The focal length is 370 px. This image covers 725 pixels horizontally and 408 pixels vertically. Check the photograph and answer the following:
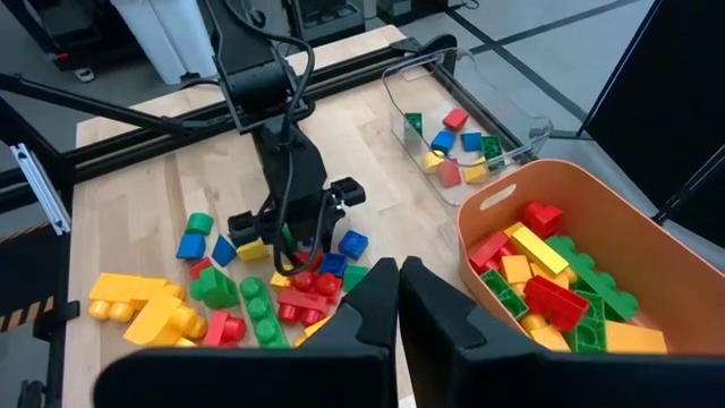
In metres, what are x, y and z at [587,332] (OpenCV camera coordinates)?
(0.256, 0.145, 0.416)

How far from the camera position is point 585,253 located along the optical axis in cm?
48.8

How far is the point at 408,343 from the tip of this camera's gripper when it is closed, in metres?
0.025

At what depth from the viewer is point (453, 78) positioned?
729 mm

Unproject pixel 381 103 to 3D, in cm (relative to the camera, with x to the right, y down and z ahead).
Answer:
(3.4, -20.5, 73.3)

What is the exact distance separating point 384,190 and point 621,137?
1456 mm

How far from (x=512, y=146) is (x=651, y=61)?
1.176 meters

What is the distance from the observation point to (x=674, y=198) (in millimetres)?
1378

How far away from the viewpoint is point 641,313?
0.442m

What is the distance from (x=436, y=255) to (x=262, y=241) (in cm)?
24.9

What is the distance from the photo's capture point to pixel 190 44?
2.071 metres

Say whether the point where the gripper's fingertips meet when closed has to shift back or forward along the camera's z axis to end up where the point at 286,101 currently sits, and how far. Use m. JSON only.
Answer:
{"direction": "forward", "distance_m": 0.300}

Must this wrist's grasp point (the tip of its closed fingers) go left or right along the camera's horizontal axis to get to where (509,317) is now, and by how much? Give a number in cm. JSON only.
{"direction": "right", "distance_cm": 14.7}

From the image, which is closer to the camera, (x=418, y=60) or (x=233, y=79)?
(x=233, y=79)

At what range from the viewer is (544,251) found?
1.537ft

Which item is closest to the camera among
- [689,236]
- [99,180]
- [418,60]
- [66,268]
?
[66,268]

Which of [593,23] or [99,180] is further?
[593,23]

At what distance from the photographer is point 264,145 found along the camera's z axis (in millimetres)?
382

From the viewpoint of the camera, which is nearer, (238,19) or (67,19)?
(238,19)

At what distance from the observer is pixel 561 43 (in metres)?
2.199

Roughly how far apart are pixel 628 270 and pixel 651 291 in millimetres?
32

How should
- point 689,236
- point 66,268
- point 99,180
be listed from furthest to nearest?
1. point 689,236
2. point 99,180
3. point 66,268

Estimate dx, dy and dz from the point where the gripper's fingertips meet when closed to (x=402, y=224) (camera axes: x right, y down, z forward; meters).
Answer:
(0.048, 0.010, 0.451)

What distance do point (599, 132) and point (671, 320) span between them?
151.4 cm

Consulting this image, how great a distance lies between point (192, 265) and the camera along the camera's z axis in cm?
54.0

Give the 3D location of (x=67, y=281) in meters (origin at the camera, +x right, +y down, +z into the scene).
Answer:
(-0.443, 0.113, 0.541)

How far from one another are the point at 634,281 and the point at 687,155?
4.038 feet
